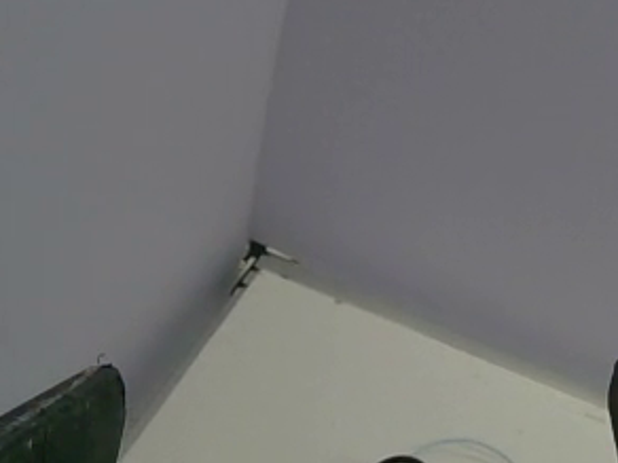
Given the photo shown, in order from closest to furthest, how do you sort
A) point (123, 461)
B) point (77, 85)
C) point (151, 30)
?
1. point (77, 85)
2. point (151, 30)
3. point (123, 461)

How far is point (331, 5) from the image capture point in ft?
2.38

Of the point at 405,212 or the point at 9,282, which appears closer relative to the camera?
the point at 9,282

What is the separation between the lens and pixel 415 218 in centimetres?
81.8

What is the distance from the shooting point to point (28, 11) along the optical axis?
1.361 feet

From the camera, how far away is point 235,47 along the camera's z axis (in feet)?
2.21

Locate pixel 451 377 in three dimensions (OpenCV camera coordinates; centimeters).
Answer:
(14.3, 14.6, 81.5)

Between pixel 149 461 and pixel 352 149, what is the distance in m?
0.34

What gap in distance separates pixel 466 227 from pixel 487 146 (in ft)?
0.31

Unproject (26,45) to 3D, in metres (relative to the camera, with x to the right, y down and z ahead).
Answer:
(-0.137, -0.091, 0.424)

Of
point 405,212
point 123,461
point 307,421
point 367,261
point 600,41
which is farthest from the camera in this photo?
point 367,261

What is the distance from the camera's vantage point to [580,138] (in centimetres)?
69.8

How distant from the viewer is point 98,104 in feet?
1.68

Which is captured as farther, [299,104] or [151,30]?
[299,104]

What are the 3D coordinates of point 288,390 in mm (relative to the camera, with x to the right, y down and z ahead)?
(-17, 148, 775)

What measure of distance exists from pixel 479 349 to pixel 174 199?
361mm

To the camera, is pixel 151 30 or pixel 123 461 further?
pixel 123 461

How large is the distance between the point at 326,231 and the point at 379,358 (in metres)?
0.15

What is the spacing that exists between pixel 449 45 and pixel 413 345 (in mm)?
311

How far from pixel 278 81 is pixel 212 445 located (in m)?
0.34

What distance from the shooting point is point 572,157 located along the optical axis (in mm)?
712

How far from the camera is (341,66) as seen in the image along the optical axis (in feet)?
2.48

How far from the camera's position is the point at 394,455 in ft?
2.41
